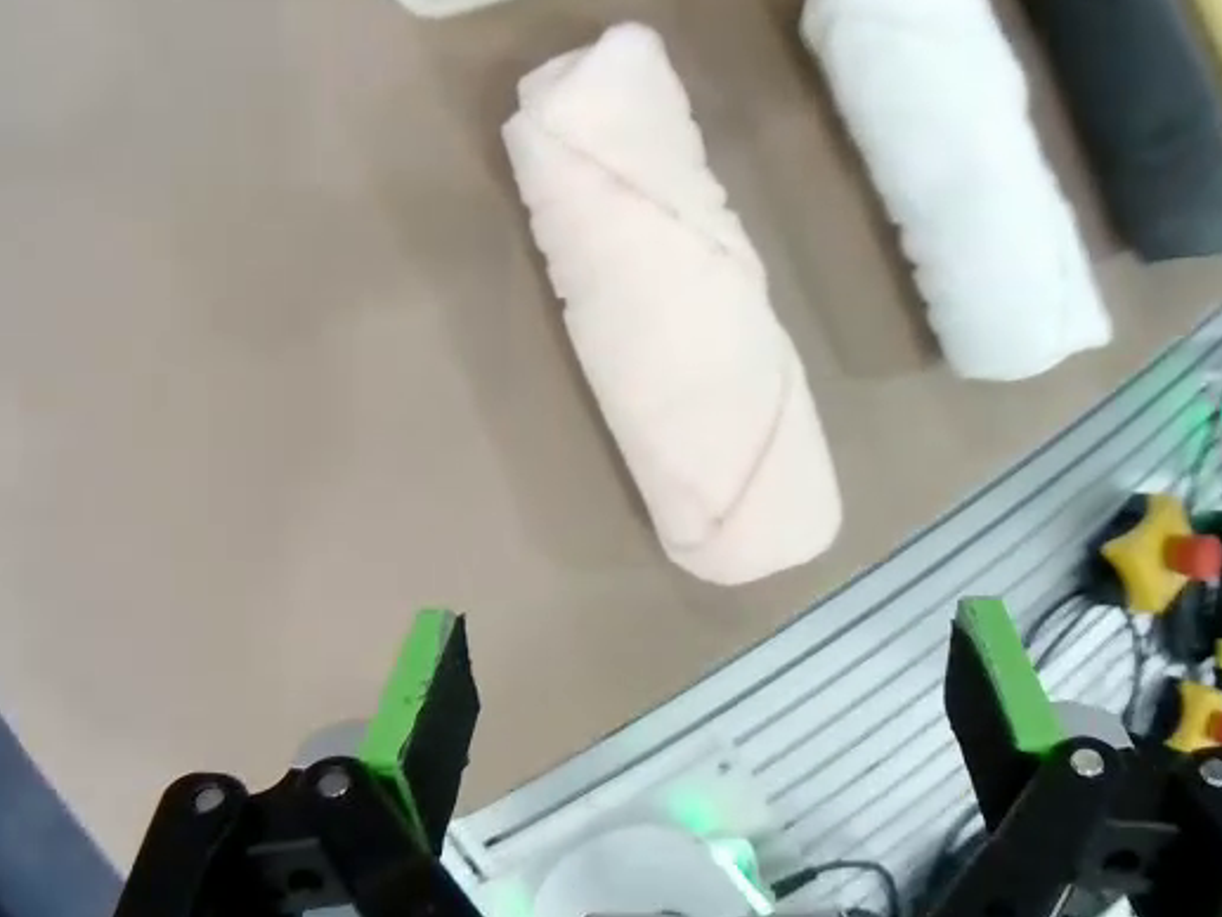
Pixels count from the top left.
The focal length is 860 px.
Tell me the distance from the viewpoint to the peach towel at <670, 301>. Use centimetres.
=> 30.6
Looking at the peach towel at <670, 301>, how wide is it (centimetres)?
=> 8.0
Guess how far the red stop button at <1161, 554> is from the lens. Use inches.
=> 25.0
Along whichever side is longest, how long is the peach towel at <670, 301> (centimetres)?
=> 21.0
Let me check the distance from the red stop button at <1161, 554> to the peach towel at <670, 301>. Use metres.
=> 0.543
